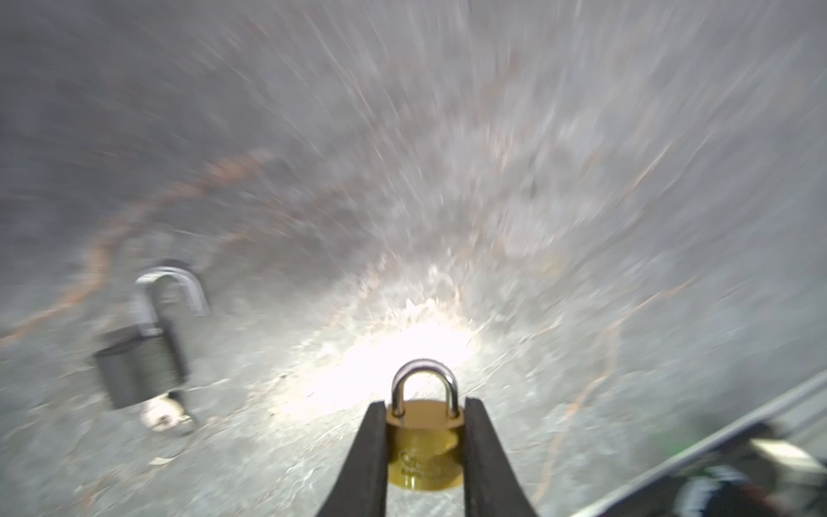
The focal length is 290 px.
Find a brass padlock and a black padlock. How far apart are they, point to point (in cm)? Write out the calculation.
Brass padlock: pixel (426, 424), depth ≈ 8.0 cm
Black padlock: pixel (142, 367), depth ≈ 14.3 cm
Offset across the image ≈ 13.9 cm
Depth offset = 14.3 - 8.0 = 6.3 cm
Total distance = sqrt(offset across the image^2 + depth offset^2) = sqrt(13.9^2 + 6.3^2) = 15.3 cm
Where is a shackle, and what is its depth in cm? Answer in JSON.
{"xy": [397, 384], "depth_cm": 9.2}
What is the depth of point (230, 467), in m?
0.169
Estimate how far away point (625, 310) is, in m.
0.223
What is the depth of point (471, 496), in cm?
6.3
